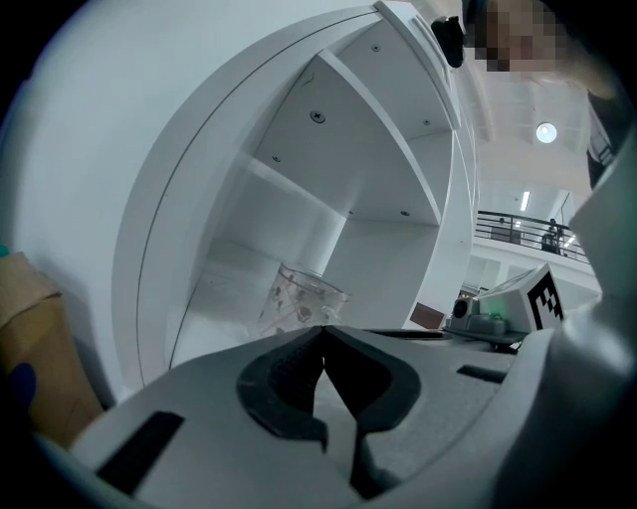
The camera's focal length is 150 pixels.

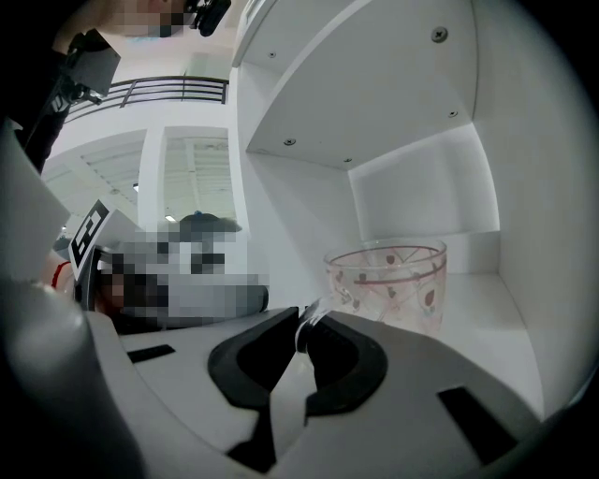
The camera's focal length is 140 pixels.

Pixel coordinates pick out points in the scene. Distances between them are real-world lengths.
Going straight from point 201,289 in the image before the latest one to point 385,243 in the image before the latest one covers 31.7 centimeters.
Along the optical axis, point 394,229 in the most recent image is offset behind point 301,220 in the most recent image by 4.9 centimeters.
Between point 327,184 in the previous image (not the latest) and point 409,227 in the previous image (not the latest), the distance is 16.1 centimeters.
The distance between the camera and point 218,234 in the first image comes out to 25.1 centimeters.
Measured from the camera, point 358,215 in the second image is 30.3 centimeters away.
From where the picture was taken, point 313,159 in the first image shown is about 18.5 centimeters away.
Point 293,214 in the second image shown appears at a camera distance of 19.9 centimeters.
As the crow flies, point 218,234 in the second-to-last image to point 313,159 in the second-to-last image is 21.3 centimeters.
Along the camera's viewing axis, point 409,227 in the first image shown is 23.9 centimeters out.
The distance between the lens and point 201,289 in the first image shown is 18.3 centimeters.
